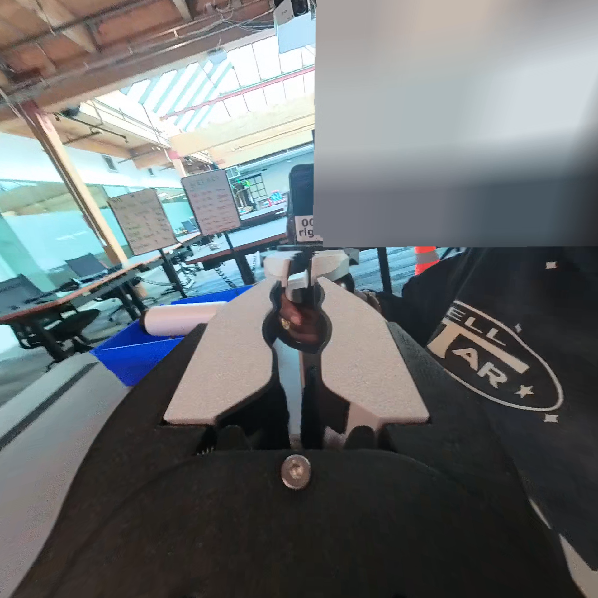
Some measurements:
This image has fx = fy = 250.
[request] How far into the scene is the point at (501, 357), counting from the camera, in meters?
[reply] about 0.206 meters
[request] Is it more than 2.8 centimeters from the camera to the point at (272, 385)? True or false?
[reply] true
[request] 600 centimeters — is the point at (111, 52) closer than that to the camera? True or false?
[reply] true
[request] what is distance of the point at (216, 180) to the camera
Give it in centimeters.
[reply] about 140.4 centimeters
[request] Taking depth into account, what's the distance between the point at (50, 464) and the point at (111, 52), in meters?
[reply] about 4.720 meters
